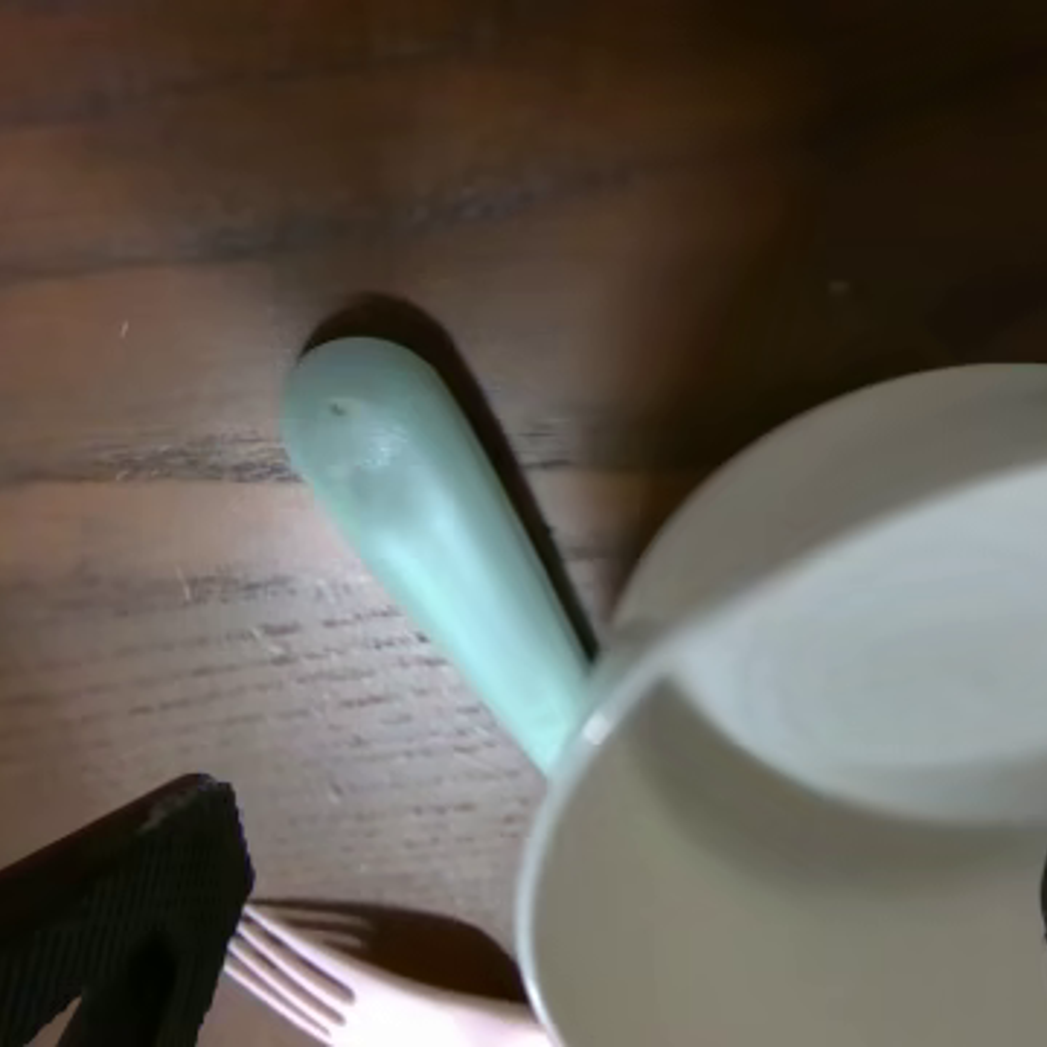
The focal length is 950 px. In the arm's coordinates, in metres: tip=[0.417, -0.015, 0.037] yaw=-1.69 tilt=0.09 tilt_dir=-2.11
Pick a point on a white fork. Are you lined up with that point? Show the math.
White fork: at (338, 999)
Spot straight below the gripper: (603, 609)
Gap right in the image: about -0.049 m
Gap up in the image: about -0.079 m
Image right, in the arm's axes = (cos(yaw), sin(yaw)) = (cos(-1.69), sin(-1.69)) = (-0.119, -0.993)
Image up, in the arm's axes = (-sin(yaw), cos(yaw)) = (0.993, -0.119)
Move = gap right * image right + gap up * image up = -0.049 * (-0.119, -0.993) + (-0.079) * (0.993, -0.119) = (-0.073, 0.058) m
Target = tip + move = (0.417, -0.015) + (-0.073, 0.058) = (0.344, 0.043) m
Length of the move = sqrt((-0.073)^2 + 0.058^2) = 0.093 m
Lined up (within 0.02 m)? 0.093 >= 0.02, so no
